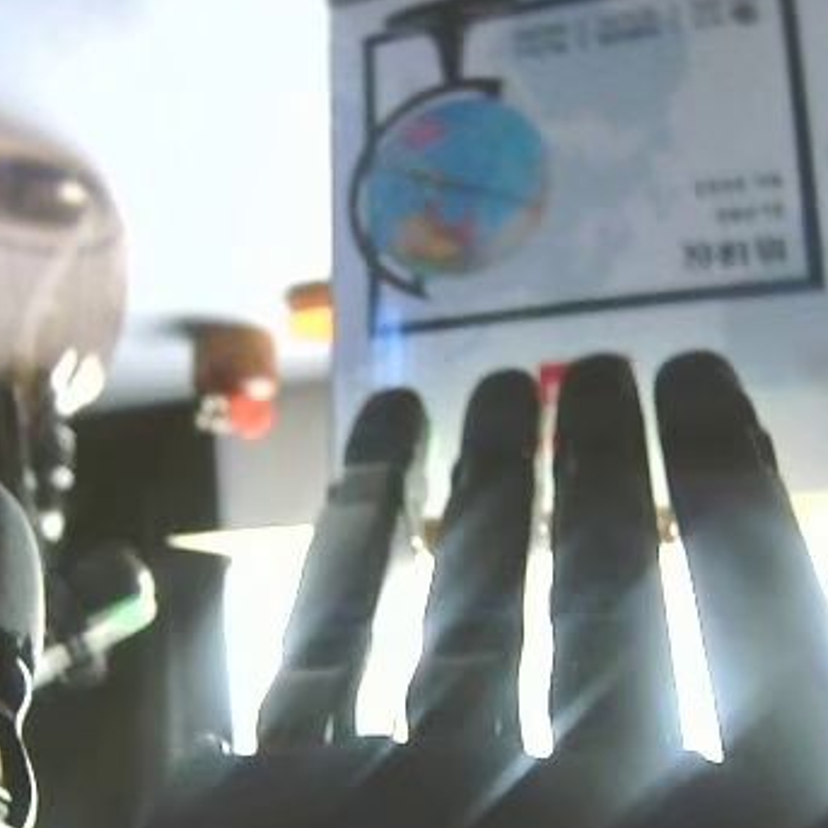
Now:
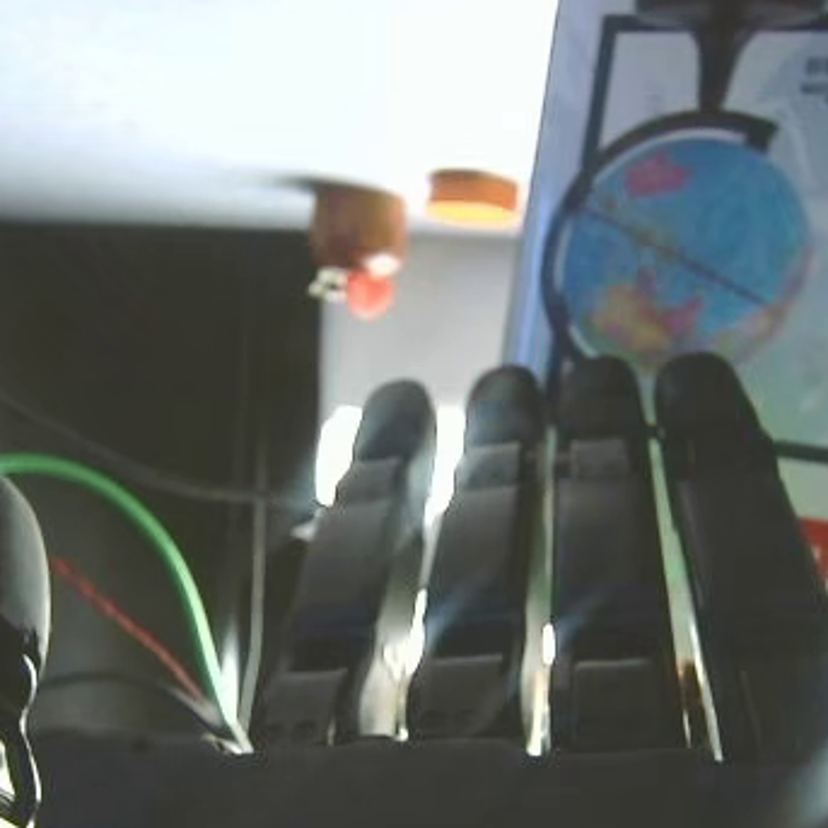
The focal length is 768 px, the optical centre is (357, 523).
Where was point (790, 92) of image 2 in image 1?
[508, 57]
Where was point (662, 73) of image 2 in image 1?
[413, 65]
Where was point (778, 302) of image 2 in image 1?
[535, 199]
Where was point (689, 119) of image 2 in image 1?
[439, 90]
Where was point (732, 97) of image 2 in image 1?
[467, 69]
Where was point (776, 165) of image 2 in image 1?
[510, 106]
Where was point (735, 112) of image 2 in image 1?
[471, 78]
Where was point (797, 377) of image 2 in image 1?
[566, 250]
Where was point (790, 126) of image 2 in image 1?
[513, 79]
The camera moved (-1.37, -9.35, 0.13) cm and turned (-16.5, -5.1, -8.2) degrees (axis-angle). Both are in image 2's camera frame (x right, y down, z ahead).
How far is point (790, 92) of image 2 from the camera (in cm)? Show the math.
In image 1: (508, 57)
Lens distortion: too large to triangulate
Estimated depth ≈ 17.9 cm
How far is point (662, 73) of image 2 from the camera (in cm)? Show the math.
In image 1: (413, 65)
Lens distortion: too large to triangulate
Estimated depth ≈ 18.8 cm
